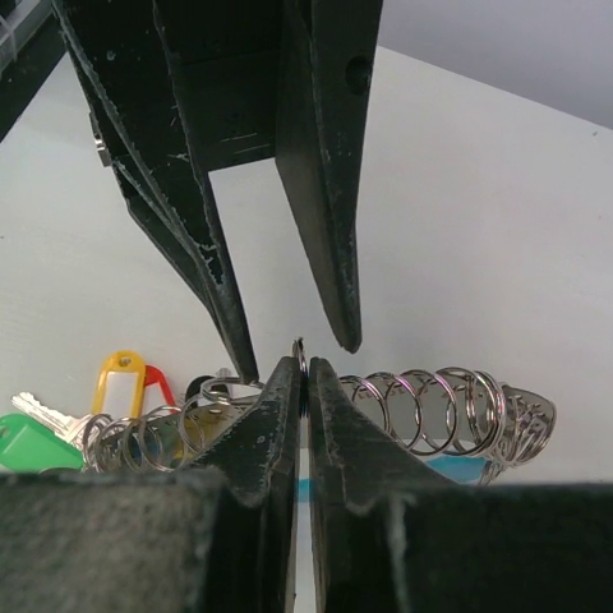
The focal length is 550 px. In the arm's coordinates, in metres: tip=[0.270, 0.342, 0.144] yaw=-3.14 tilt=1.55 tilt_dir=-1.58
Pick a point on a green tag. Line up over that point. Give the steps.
Green tag: at (26, 447)
Where the gripper would land: (226, 518)
Error right in the picture ≈ -0.092 m
Error up in the picture ≈ 0.022 m
Picture right, in the arm's axes = (cos(yaw), sin(yaw)) = (cos(-3.14), sin(-3.14)) = (-1.000, -0.002)
Picture up, in the arm's axes = (-sin(yaw), cos(yaw)) = (0.002, -1.000)
Move = error right · picture right + error up · picture up = -0.092 · (-1.000, -0.002) + 0.022 · (0.002, -1.000) = (0.092, -0.022) m
New position = tip + move = (0.270, 0.342) + (0.092, -0.022) = (0.362, 0.320) m
Distance to move = √(0.092² + (-0.022)²) = 0.095 m
Lined up before the move (within 0.02 m)? 0.095 ≥ 0.02, so no
